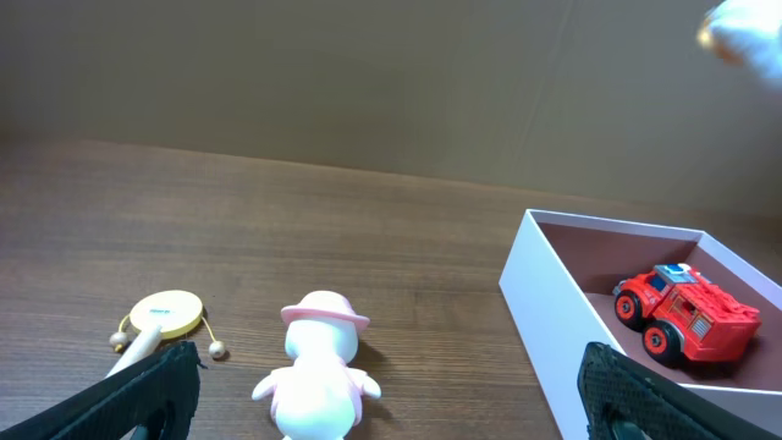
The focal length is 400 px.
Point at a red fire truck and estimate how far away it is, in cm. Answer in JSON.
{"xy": [693, 322], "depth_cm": 32.4}
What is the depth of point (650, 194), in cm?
67.3
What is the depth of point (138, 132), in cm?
57.1
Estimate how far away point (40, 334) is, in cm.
28.3
